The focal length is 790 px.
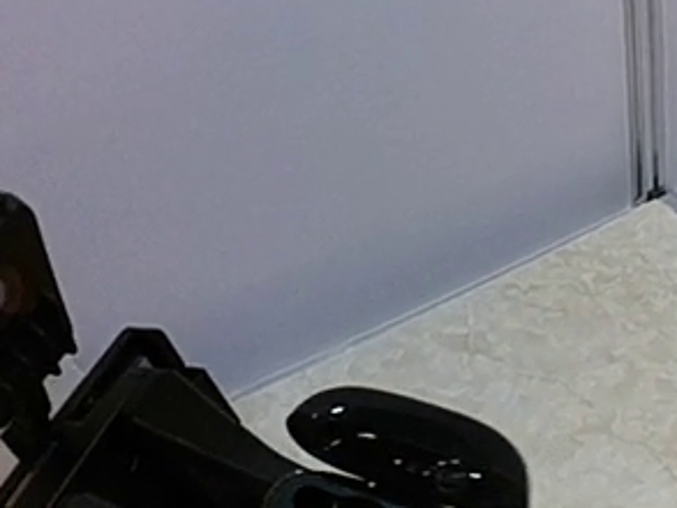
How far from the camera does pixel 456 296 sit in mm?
798

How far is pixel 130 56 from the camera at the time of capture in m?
0.619

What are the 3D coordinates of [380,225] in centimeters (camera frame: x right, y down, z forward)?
(4.2, -2.9, 78.7)

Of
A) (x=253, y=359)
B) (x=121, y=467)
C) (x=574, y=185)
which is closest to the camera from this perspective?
(x=121, y=467)

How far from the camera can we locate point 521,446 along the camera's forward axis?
0.624 m

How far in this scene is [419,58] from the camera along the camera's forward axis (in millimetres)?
714

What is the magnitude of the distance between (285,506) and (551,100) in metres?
0.705

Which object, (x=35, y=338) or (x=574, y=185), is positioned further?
(x=574, y=185)

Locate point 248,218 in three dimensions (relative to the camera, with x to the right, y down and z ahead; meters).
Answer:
(-0.083, -0.032, 0.728)

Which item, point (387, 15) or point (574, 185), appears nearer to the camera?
point (387, 15)

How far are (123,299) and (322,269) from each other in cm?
19.9

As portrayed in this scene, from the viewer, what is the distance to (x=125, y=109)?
25.16 inches

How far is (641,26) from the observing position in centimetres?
77.2

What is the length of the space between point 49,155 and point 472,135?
1.333ft

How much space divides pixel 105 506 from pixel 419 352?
0.576 m

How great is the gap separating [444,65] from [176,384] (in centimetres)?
57.2

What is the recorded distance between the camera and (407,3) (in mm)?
682

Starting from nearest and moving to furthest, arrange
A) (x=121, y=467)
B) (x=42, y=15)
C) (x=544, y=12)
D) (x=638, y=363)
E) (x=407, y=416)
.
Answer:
(x=407, y=416)
(x=121, y=467)
(x=42, y=15)
(x=638, y=363)
(x=544, y=12)

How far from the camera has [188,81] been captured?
64.7 cm

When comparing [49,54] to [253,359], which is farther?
[253,359]

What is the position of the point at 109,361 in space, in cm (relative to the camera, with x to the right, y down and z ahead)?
(-7.1, 3.3, 23.5)

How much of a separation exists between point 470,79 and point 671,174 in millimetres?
290

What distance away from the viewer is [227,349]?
788mm
